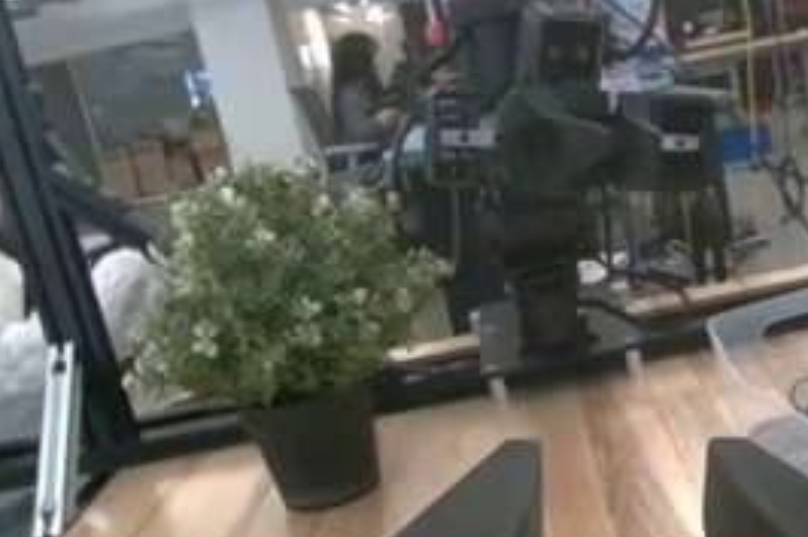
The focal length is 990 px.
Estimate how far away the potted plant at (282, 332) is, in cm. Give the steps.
Actual size: about 13.0 cm
Endpoints: (156, 294), (383, 363)
Size in pixels = sqrt((383 - 156)^2 + (363 - 294)^2) = 237 px
Distance from the camera = focal length * actual size / size in pixels = 990 * 13.0 / 237 = 54.3 cm
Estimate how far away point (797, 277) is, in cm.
89.3
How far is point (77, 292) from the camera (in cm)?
73.6
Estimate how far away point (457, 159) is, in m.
0.60
